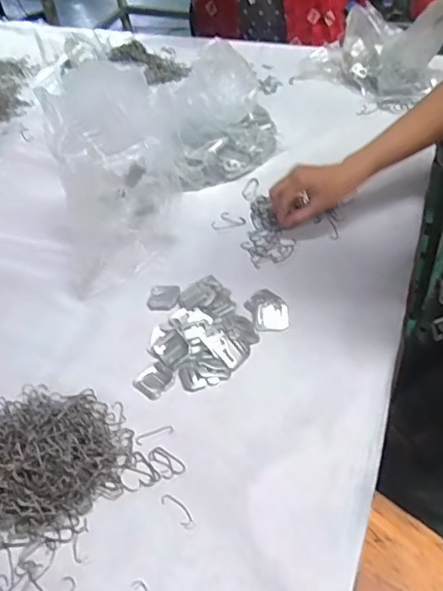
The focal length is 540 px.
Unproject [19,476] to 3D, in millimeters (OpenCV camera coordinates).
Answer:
(-196, 176, 516)

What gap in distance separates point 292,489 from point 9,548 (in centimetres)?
28.4

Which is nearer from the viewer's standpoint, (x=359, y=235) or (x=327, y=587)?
(x=327, y=587)

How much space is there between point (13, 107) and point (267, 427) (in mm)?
905

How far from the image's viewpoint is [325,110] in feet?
3.45

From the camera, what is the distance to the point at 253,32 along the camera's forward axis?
136.2cm

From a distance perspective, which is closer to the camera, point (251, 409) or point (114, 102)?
point (251, 409)

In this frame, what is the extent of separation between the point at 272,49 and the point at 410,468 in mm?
907

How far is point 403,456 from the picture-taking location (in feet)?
2.95

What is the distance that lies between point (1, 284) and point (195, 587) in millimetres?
502

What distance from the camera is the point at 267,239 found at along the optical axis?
795 mm

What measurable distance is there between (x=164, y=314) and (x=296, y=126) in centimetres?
52.6

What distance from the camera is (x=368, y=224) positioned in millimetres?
798

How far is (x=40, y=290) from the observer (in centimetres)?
75.8

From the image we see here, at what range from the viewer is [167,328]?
68.1 centimetres

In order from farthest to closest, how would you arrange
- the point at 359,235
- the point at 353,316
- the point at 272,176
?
the point at 272,176 → the point at 359,235 → the point at 353,316

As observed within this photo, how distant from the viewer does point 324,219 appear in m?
0.81

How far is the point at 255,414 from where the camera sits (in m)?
0.59

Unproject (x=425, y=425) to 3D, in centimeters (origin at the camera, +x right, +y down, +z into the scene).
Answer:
(33.8, 21.6, 88.3)

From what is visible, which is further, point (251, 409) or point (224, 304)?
point (224, 304)

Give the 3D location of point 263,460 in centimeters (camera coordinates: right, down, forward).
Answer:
(4.4, 17.2, 55.5)

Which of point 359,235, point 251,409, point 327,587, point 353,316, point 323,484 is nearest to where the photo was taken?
point 327,587

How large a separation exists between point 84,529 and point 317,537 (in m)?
0.23
